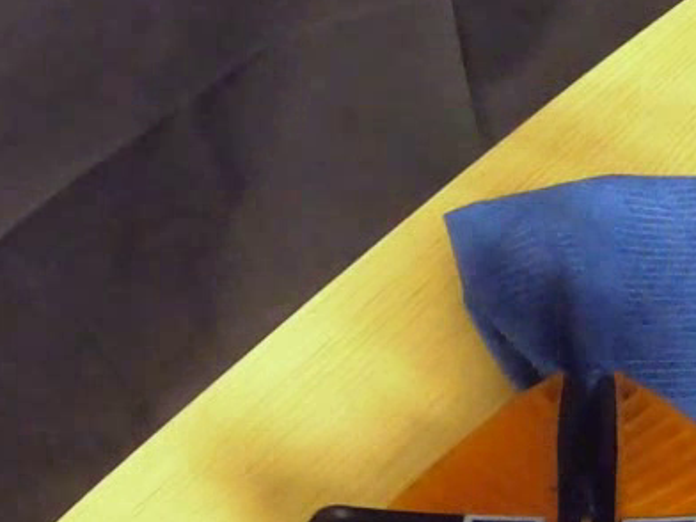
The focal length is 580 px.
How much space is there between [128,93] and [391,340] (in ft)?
1.392

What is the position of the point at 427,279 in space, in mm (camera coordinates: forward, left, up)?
(201, -28, -7)

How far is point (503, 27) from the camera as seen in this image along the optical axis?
56.3 centimetres

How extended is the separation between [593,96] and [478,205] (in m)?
0.093

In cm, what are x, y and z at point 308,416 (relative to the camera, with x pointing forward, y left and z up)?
(18.7, 1.7, -5.8)

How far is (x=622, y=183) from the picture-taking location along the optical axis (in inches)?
7.36

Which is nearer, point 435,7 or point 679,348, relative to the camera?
point 679,348

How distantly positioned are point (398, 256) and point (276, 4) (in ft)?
1.274

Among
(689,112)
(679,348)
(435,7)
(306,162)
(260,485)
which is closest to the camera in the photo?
(679,348)

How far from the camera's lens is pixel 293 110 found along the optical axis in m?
0.571

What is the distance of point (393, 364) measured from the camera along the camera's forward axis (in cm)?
18.7

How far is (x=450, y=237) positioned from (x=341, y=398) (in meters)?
0.075

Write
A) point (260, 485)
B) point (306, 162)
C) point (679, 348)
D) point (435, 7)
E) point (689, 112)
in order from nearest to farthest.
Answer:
point (679, 348) → point (260, 485) → point (689, 112) → point (435, 7) → point (306, 162)

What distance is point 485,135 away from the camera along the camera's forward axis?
68.3cm

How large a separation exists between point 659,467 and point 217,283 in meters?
0.633

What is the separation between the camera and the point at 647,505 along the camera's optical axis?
8.3cm

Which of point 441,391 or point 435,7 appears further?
point 435,7

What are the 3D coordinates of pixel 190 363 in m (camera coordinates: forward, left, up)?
(0.760, 0.227, -0.158)

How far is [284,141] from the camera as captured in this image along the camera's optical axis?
0.594 metres

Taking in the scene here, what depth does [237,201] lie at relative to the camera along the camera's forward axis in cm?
62.2

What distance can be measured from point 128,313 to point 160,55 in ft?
1.103

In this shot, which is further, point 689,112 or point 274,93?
point 274,93

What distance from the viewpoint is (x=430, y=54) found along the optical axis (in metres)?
0.572
